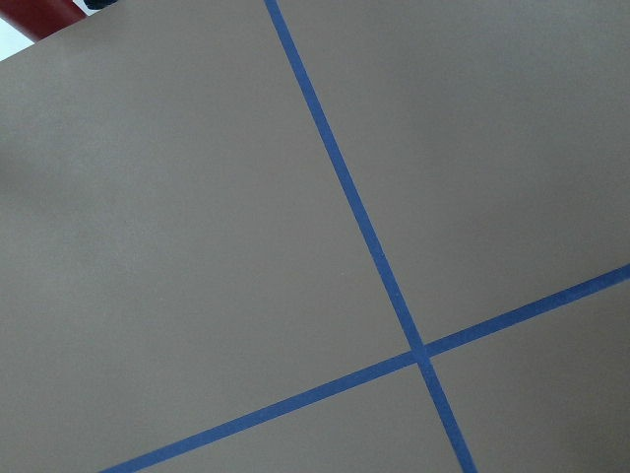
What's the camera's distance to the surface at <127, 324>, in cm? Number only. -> 39.1
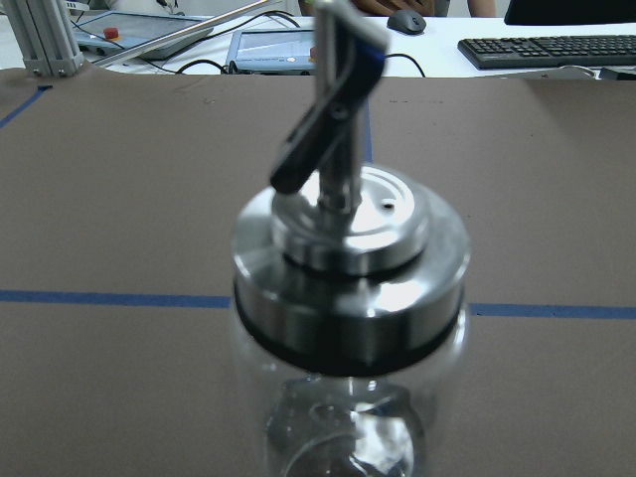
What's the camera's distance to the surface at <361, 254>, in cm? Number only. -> 8.6
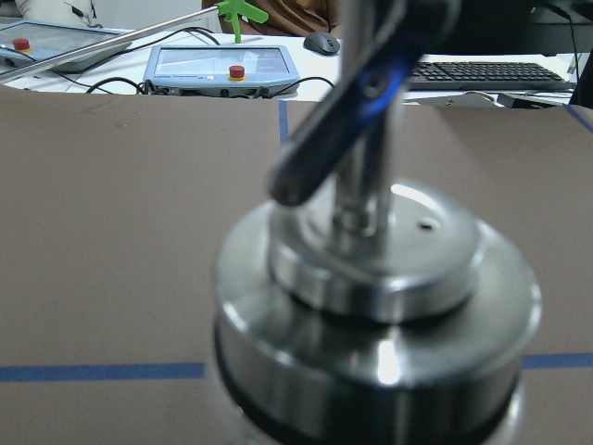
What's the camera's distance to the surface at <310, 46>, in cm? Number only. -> 107.0
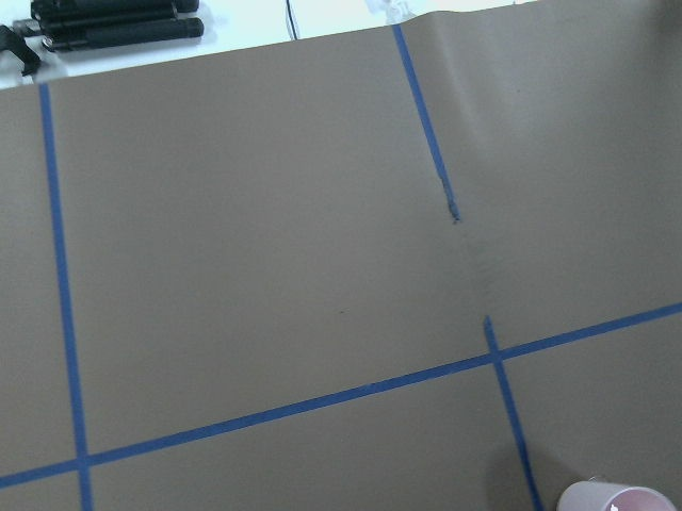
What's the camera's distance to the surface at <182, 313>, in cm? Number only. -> 48.7
